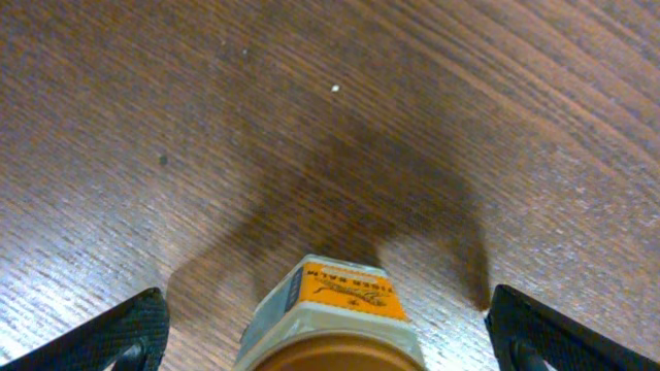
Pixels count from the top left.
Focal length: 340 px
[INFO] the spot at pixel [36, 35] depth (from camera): 9.5 centimetres
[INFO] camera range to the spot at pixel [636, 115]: 9.9 centimetres
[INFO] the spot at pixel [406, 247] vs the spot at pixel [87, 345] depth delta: 3.8 centimetres
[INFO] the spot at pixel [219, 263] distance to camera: 10.3 centimetres
